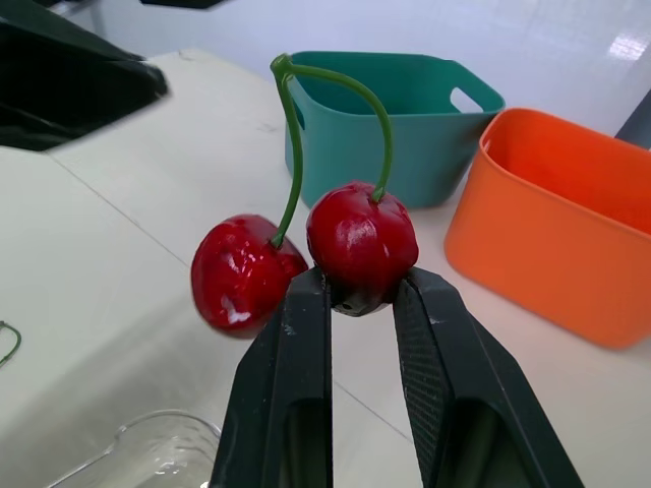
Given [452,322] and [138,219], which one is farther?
[138,219]

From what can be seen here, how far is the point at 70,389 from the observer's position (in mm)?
305

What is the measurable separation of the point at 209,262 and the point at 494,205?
0.35 meters

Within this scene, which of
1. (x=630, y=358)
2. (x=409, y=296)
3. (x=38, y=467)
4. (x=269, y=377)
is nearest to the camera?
(x=269, y=377)

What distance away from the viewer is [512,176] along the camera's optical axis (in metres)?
0.36

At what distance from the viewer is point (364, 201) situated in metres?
0.09

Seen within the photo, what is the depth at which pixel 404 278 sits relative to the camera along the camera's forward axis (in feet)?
0.29

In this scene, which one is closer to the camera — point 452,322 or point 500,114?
point 452,322

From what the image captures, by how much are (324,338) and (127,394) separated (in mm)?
307

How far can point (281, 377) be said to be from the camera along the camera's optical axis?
6.0 cm

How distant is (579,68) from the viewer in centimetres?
58.0

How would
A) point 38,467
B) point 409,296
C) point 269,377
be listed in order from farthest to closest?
1. point 38,467
2. point 409,296
3. point 269,377

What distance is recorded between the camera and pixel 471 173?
1.334 ft

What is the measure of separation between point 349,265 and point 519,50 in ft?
2.20

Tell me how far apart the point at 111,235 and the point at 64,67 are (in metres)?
0.37

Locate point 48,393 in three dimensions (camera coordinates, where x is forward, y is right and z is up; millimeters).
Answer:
(300, -213, -114)

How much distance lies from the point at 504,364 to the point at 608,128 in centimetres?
69.6

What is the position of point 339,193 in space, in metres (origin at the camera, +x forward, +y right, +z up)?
(0.097, 0.003, 0.012)

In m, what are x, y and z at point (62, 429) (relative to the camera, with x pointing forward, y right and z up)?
(0.285, -0.192, -0.134)

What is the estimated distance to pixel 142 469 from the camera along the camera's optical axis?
27.6cm

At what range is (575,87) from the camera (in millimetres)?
595

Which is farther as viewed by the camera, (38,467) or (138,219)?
(138,219)
